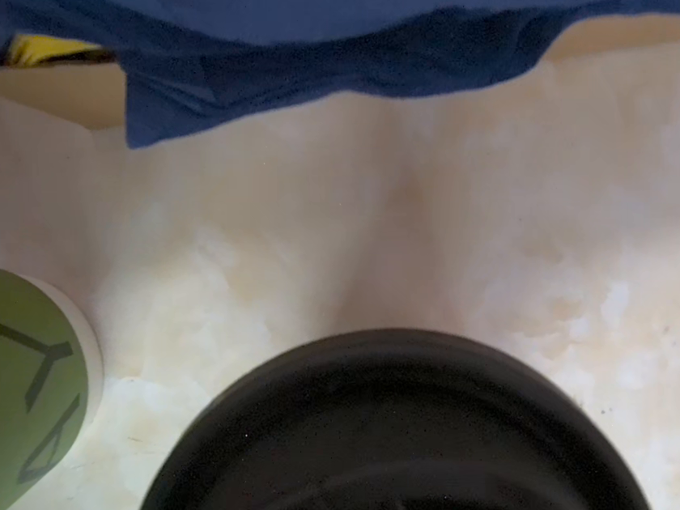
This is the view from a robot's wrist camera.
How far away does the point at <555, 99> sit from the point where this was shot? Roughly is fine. 17cm.
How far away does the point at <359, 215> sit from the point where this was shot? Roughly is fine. 18cm.
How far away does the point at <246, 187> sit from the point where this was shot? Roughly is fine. 18cm.
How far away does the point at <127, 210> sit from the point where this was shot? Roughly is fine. 19cm.
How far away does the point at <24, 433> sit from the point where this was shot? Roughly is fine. 14cm.
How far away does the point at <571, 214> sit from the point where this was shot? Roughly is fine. 17cm.
